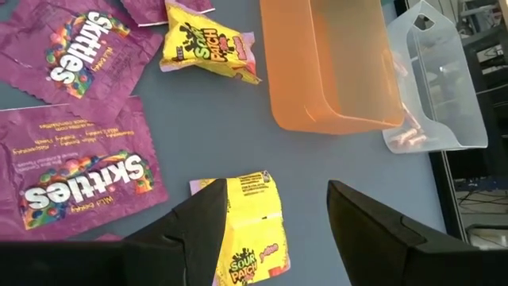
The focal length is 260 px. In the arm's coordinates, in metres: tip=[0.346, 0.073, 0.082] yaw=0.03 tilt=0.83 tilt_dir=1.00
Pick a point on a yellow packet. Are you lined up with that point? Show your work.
Yellow packet: at (203, 44)
Going straight down, the gripper lands at: (202, 202)
Offset right in the image ≈ -0.017 m
Offset up in the image ≈ 0.110 m
Image right, in the arm's axes = (cos(yaw), sin(yaw)) = (cos(0.03), sin(0.03)) = (1.000, 0.030)
Image up, in the arm's axes = (-sin(yaw), cos(yaw)) = (-0.030, 1.000)
Move = offset right × image right + offset up × image up = -0.017 × (1.000, 0.030) + 0.110 × (-0.030, 1.000) = (-0.020, 0.109) m
New position = tip + move = (0.346, 0.073) + (-0.020, 0.109) = (0.326, 0.182) m
Distance to move = √((-0.020)² + 0.109²) = 0.111 m
Lined up (within 0.02 m)? 0.111 ≥ 0.02, so no
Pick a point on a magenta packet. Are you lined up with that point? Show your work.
Magenta packet: at (80, 175)
Going straight down, the gripper lands at: (202, 202)
Offset right in the image ≈ -0.076 m
Offset up in the image ≈ 0.011 m
Image right, in the arm's axes = (cos(yaw), sin(yaw)) = (cos(0.03), sin(0.03)) = (1.000, 0.030)
Image up, in the arm's axes = (-sin(yaw), cos(yaw)) = (-0.030, 1.000)
Move = offset right × image right + offset up × image up = -0.076 × (1.000, 0.030) + 0.011 × (-0.030, 1.000) = (-0.076, 0.009) m
New position = tip + move = (0.346, 0.073) + (-0.076, 0.009) = (0.270, 0.082) m
Distance to move = √((-0.076)² + 0.009²) = 0.077 m
Lined up (within 0.02 m)? 0.077 ≥ 0.02, so no
